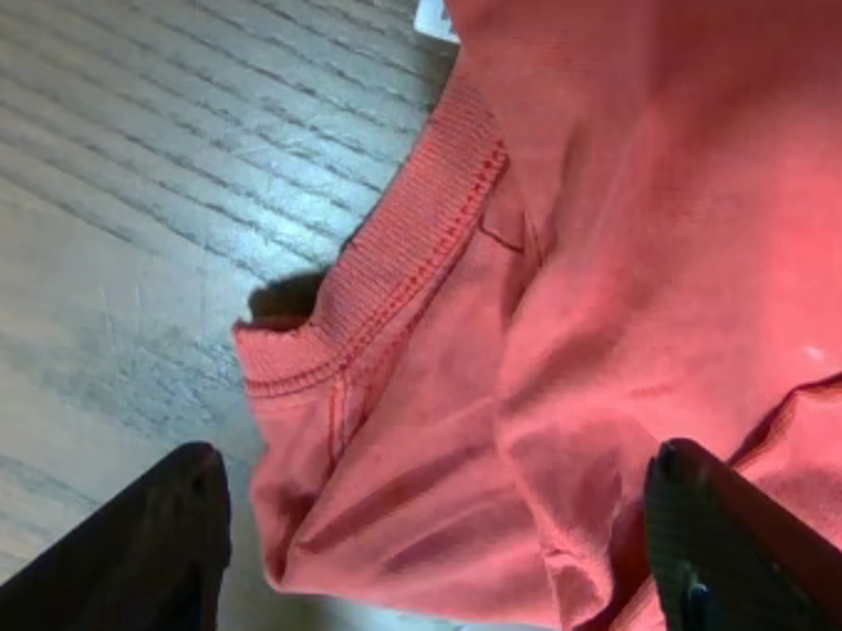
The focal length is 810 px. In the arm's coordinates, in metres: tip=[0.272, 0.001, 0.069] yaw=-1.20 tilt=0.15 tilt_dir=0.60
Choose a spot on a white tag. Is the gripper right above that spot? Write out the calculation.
White tag: at (429, 23)
Where the gripper would land: (449, 248)
Error right in the picture ≈ -0.005 m
Error up in the picture ≈ 0.046 m
Picture right, in the arm's axes = (cos(yaw), sin(yaw)) = (cos(-1.20), sin(-1.20)) = (0.362, -0.932)
Picture up, in the arm's axes = (-sin(yaw), cos(yaw)) = (0.932, 0.362)
Move = error right × picture right + error up × picture up = -0.005 × (0.362, -0.932) + 0.046 × (0.932, 0.362) = (0.041, 0.021) m
Goal = tip + move = (0.272, 0.001) + (0.041, 0.021) = (0.313, 0.022) m
Length of the move = √(0.041² + 0.021²) = 0.046 m
Lined up (within 0.02 m)? 0.046 ≥ 0.02, so no
